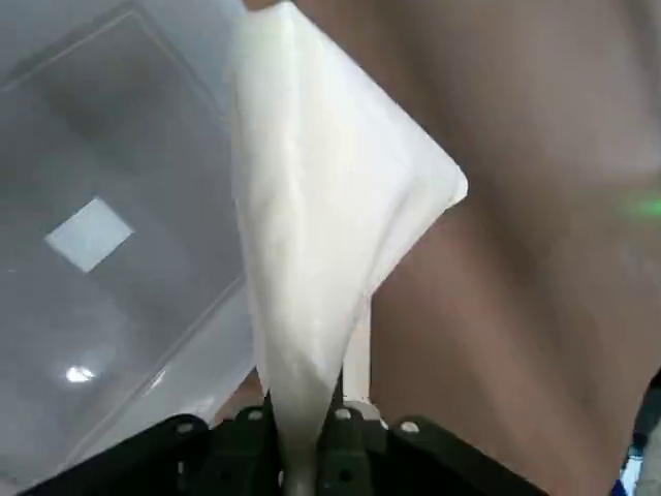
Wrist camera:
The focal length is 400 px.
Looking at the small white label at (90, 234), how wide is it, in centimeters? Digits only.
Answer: 4.7
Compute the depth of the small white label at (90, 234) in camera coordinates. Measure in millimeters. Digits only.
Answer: 295
